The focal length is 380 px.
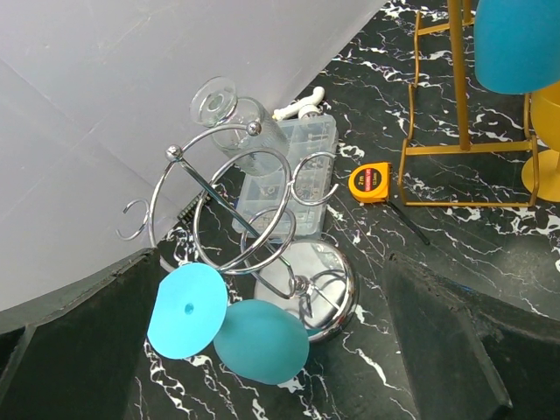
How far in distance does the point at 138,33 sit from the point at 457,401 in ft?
1.794

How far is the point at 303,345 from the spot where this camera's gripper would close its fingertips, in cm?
27.7

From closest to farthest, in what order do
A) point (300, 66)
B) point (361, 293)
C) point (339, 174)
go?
point (361, 293) < point (339, 174) < point (300, 66)

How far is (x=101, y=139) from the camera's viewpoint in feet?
1.757

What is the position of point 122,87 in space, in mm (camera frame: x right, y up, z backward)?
(-217, 170, -518)

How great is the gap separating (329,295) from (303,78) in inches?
16.60

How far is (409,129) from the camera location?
1.896 feet

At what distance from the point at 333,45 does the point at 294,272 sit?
452mm

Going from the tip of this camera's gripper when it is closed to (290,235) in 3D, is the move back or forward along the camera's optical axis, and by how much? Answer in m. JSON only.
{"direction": "forward", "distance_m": 0.232}

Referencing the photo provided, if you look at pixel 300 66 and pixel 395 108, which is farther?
pixel 300 66

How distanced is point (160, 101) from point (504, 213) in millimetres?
493

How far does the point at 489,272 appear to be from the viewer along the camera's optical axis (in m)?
0.440

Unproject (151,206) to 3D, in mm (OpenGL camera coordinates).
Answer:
(-126, 3, -371)

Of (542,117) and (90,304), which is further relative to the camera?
(542,117)

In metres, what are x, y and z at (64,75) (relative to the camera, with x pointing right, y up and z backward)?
(-0.271, 0.168, -0.468)

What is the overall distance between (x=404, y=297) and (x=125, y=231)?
0.592 meters

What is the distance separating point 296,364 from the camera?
0.387 meters

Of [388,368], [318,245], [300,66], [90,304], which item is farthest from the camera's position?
[300,66]

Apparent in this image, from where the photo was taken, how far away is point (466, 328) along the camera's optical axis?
0.085 metres

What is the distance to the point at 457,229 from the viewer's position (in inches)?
18.85

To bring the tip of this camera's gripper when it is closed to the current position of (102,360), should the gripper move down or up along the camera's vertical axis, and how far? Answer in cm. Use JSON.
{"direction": "down", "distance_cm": 2.2}

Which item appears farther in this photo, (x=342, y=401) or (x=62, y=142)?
(x=62, y=142)

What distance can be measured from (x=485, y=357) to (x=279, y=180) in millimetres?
520

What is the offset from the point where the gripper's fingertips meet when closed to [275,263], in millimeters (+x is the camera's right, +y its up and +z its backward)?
(-3, -57, -388)

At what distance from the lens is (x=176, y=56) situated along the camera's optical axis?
544 mm

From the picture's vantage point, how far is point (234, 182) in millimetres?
677

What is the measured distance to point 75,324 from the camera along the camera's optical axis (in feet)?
0.286
